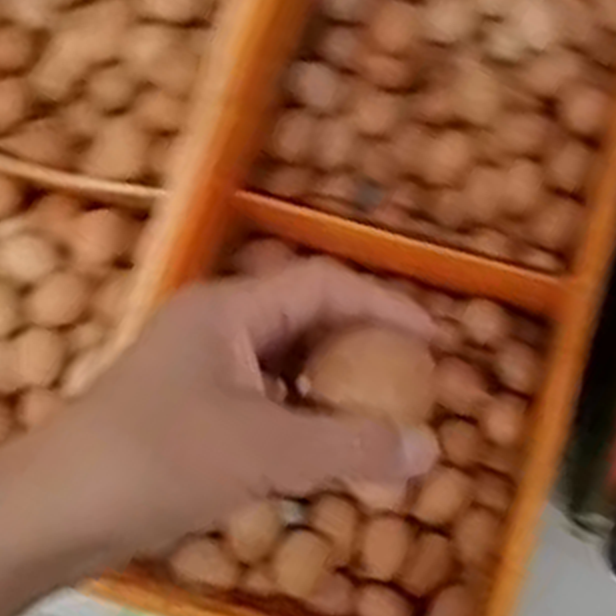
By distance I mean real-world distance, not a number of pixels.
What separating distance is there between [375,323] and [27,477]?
129mm

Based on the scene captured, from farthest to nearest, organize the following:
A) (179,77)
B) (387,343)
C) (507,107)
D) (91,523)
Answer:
(507,107), (179,77), (387,343), (91,523)

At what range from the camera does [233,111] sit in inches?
38.67

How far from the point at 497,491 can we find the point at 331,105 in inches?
14.97

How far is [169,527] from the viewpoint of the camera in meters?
0.377

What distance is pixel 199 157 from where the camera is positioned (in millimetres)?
964

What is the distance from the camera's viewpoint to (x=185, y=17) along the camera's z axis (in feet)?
3.397

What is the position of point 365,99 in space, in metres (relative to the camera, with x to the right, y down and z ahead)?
(0.052, -0.190, 1.118)

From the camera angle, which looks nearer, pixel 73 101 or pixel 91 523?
pixel 91 523

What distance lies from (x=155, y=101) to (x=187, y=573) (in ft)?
1.269

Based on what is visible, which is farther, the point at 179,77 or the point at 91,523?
the point at 179,77

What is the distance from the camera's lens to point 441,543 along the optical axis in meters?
1.018

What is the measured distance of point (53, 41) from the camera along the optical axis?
43.01 inches

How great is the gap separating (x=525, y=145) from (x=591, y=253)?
16.0 cm

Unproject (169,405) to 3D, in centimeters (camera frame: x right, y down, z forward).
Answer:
(-4.2, 2.9, 38.1)

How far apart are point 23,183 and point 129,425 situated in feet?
2.362

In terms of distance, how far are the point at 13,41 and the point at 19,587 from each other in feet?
2.655

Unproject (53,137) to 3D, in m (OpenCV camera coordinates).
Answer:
(-0.221, -0.150, 1.091)

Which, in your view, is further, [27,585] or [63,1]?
[63,1]

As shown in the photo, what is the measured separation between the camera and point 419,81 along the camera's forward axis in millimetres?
1114

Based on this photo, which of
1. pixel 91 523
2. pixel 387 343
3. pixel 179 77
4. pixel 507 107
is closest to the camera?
pixel 91 523

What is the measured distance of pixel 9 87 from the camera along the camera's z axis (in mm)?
1086

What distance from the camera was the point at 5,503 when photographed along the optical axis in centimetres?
36.4
